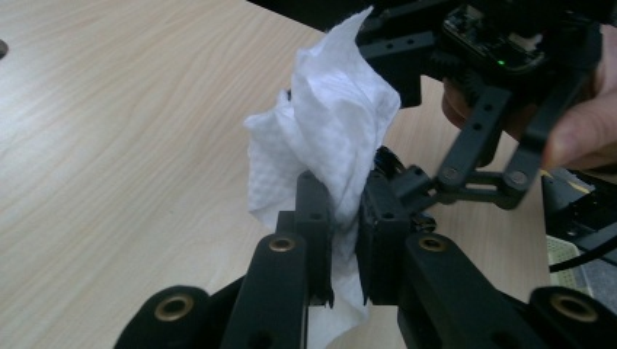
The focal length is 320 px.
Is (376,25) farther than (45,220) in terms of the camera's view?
No

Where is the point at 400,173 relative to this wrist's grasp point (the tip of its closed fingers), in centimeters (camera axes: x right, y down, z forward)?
(2.7, -0.8, 1.4)

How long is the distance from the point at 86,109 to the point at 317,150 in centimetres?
25.0

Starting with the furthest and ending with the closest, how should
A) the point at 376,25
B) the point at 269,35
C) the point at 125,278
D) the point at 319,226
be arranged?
the point at 269,35 > the point at 125,278 > the point at 376,25 > the point at 319,226

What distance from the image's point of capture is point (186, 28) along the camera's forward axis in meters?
0.346

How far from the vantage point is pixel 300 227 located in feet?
0.247

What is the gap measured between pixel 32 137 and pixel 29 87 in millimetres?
56

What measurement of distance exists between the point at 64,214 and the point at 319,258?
0.205m

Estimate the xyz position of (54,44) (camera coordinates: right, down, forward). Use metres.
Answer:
(-0.237, -0.122, 0.291)

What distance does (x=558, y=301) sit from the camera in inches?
2.18

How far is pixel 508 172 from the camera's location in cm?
11.7

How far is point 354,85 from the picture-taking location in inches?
3.85

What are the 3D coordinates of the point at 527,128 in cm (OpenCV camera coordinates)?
(8.2, -1.7, 11.8)

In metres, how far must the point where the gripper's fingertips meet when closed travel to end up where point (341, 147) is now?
0.027

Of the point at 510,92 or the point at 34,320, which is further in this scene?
the point at 34,320

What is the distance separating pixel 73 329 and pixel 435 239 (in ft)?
0.646

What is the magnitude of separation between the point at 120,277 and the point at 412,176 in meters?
0.178

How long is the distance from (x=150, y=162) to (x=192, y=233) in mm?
69

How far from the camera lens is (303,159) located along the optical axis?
9.5cm

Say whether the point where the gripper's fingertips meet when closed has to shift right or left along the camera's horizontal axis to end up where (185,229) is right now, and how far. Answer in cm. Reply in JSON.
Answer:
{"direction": "left", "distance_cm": 9.3}

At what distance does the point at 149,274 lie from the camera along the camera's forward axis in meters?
0.193

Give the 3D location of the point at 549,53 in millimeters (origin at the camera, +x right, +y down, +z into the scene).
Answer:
(97, -49, 126)

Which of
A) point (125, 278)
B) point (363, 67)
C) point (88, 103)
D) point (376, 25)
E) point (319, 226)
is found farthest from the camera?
point (88, 103)

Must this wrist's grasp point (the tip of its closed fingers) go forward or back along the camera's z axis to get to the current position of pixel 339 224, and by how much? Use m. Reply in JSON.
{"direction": "back", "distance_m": 0.018}

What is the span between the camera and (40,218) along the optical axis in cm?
19.9

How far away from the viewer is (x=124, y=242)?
201mm

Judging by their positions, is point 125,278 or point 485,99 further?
point 125,278
